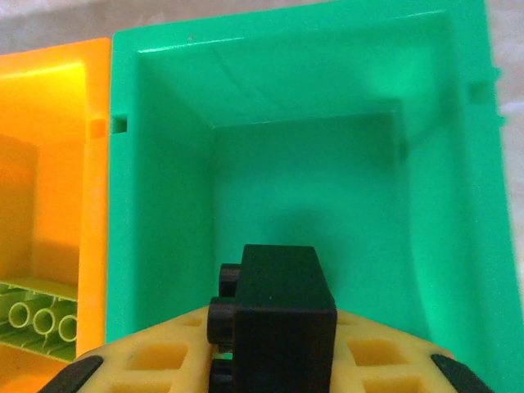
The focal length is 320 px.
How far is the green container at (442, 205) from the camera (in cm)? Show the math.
True span ≈ 11.9 cm
Edge pixels: (110, 196), (505, 196)
Span in pixels = 505 - 110 = 395 px
Distance from the camera = focal length * true span / span in pixels = 320 * 11.9 / 395 = 9.6 cm
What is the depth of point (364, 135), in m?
0.166
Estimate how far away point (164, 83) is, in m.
0.128
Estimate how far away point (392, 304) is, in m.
0.156
